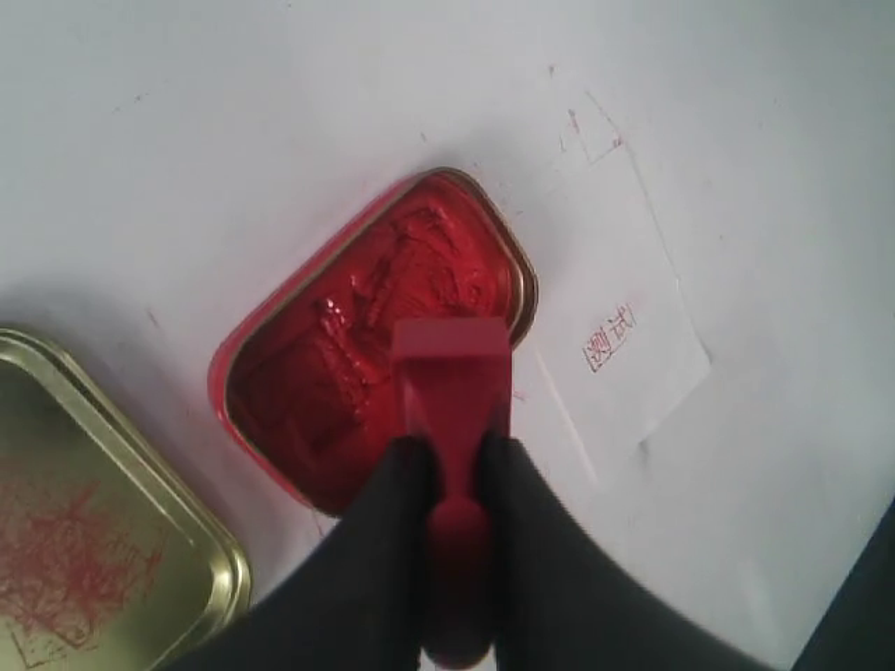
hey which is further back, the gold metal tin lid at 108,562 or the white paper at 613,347 The white paper.
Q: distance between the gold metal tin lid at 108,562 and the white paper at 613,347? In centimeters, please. 24.3 centimeters.
